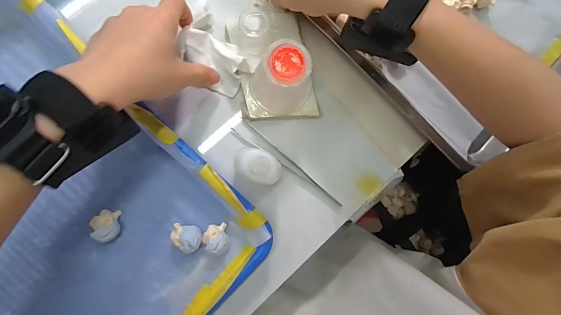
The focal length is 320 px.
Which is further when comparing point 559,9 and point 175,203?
point 559,9

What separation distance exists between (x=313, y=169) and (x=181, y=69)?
6.16 inches

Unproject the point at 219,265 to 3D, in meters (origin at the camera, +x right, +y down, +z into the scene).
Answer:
(-0.057, 0.100, 0.295)

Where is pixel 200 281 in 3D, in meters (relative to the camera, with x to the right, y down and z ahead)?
(-0.074, 0.115, 0.294)

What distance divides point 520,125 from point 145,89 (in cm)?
26.9

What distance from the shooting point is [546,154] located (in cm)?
21.6

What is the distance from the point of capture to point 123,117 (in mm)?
213

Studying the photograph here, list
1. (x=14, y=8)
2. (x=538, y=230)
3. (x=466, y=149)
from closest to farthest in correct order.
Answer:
(x=538, y=230) < (x=14, y=8) < (x=466, y=149)

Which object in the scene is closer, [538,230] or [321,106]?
[538,230]

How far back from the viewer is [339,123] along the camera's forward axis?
1.054 feet

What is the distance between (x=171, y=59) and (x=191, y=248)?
16.1 centimetres

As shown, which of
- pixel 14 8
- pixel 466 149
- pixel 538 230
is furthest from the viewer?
pixel 466 149

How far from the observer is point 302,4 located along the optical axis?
0.854 feet

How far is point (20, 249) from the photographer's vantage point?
0.28 metres

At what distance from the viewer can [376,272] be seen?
0.32 m

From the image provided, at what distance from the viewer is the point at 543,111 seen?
0.21 metres

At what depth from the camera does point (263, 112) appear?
31.2 cm

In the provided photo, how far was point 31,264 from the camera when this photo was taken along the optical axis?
0.28 meters

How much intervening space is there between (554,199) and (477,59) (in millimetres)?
112

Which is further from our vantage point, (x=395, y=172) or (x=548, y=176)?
(x=395, y=172)

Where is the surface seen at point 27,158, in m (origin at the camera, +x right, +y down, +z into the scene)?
(-0.131, 0.000, 0.163)

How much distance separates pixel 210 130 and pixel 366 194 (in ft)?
0.56

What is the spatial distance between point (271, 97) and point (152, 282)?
20.9 centimetres
